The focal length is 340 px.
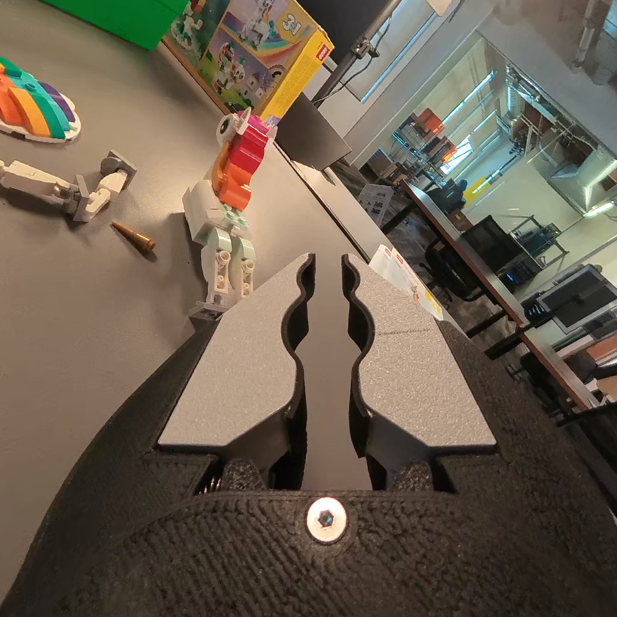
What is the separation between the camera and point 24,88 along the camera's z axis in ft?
0.614

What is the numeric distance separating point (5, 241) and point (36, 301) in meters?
0.030

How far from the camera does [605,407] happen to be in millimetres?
1503

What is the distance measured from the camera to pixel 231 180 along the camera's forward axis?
201 mm

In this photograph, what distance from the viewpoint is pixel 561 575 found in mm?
45

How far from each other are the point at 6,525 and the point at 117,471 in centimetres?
6.4

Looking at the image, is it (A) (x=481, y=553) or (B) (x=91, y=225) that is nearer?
(A) (x=481, y=553)

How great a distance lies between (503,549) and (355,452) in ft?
0.519

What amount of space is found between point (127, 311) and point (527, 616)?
165 mm

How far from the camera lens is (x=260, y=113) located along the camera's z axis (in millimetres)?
383

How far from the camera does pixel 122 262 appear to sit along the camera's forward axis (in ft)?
0.571

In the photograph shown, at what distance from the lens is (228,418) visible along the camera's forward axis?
0.072m

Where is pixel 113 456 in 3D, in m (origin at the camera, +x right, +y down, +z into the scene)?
(-0.036, 0.027, 0.067)

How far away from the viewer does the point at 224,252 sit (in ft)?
0.602

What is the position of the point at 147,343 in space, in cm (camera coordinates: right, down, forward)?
(-7.1, 1.4, 15.7)

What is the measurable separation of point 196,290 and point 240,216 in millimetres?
52

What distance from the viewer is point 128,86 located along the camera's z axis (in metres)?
0.288

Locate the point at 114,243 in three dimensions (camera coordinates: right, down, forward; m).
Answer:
(-0.099, -0.035, 0.178)

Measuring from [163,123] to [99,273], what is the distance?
19.5 centimetres
